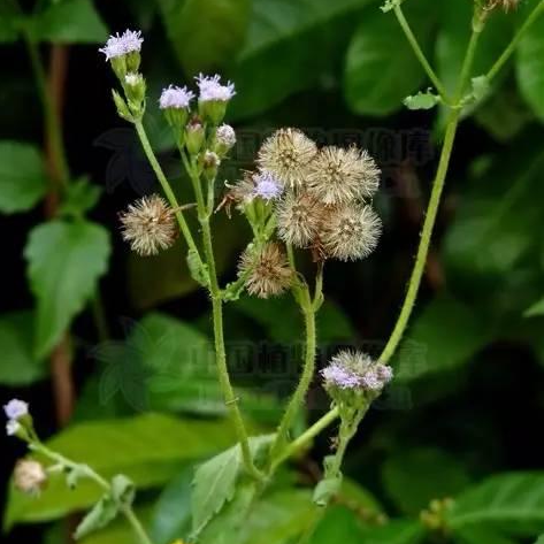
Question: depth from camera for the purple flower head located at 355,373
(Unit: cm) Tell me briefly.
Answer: Roughly 31.4 cm.

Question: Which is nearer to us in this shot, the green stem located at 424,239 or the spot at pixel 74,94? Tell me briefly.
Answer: Closer: the green stem located at 424,239

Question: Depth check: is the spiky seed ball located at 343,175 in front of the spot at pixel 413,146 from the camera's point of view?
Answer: Yes.

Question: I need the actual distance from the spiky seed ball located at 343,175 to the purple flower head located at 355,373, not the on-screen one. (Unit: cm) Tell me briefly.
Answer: Roughly 3.3 cm.

